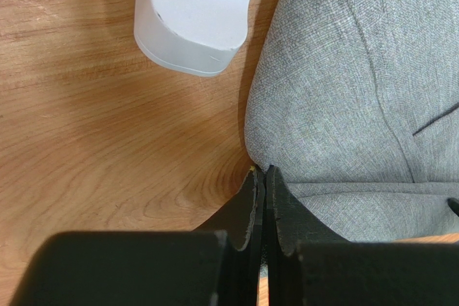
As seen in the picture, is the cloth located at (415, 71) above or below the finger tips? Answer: above
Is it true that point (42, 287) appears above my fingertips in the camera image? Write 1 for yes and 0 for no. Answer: 0
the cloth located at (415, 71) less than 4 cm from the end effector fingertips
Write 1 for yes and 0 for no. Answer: 0
